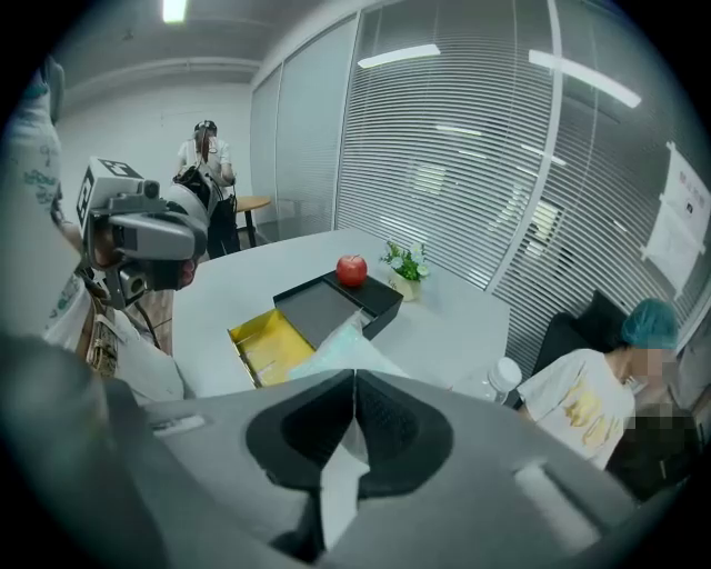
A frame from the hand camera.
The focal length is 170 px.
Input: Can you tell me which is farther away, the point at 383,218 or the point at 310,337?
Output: point at 383,218
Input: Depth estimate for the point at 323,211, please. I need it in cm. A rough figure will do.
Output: 133
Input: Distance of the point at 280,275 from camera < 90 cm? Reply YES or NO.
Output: YES
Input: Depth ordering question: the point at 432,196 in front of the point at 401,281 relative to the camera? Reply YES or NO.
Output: NO
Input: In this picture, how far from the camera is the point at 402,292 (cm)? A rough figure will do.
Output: 53
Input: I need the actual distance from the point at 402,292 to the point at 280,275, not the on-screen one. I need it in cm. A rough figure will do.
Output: 43
